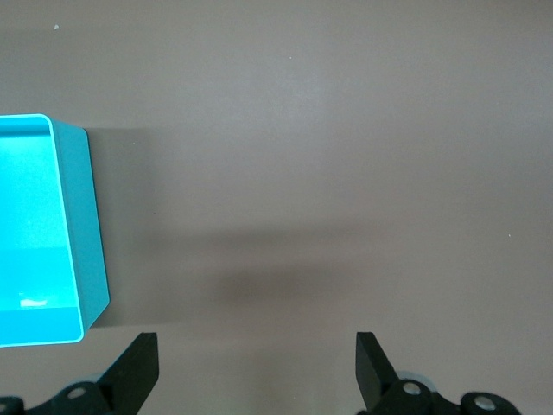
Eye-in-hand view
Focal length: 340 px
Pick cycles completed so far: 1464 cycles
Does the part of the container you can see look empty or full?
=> Empty
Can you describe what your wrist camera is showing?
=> I see a plain grey surface with soft shadows across it and a bright blue plastic bin partly in view at the left. My two black gripper fingers reach in from the bottom edge, with nothing between them.
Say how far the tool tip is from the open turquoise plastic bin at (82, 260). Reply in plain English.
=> The gap is 42.7 cm.
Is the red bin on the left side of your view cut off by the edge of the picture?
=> Yes, it is cut off by the left edge, but the bin is bright turquoise blue, not red.
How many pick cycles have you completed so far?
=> 1464 cycles
